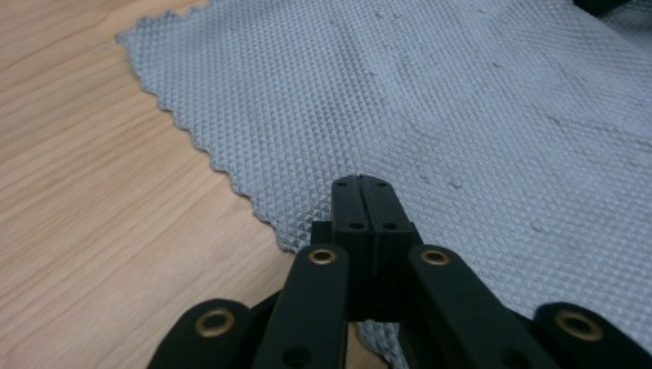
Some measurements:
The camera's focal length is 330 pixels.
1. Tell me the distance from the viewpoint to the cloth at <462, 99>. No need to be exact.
The camera is 14 cm from the cloth at <462, 99>.
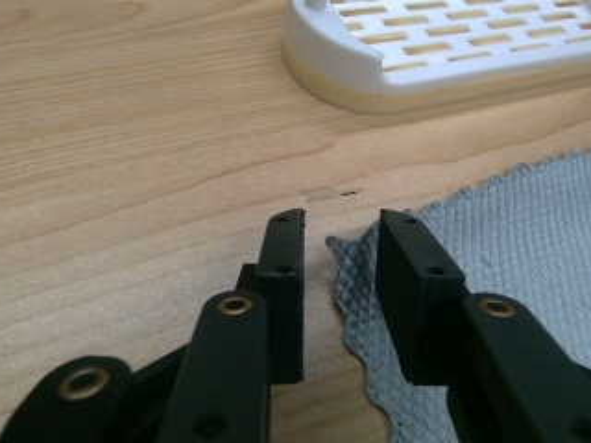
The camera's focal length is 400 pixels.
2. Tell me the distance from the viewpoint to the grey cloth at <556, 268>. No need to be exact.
The camera is 12 cm from the grey cloth at <556, 268>.
